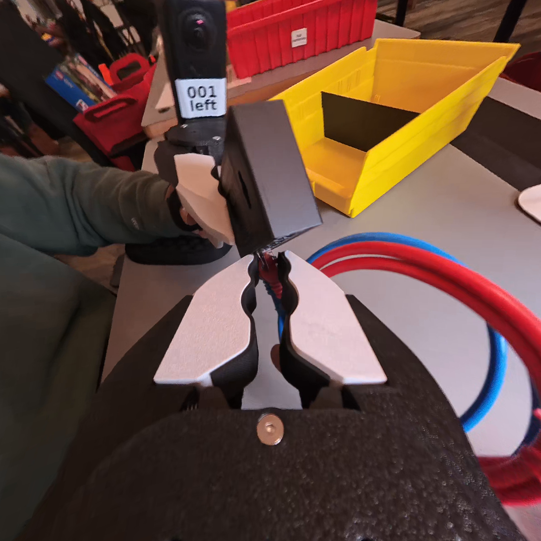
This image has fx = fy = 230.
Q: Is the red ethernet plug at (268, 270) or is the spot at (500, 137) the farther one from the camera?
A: The spot at (500, 137)
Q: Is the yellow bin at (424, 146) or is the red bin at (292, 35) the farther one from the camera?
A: The red bin
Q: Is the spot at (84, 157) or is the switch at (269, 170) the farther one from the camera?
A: The spot at (84, 157)
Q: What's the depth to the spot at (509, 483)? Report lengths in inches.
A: Roughly 3 in
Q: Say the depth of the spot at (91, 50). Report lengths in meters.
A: Roughly 2.92 m
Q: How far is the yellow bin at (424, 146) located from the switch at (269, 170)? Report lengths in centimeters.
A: Roughly 33 cm
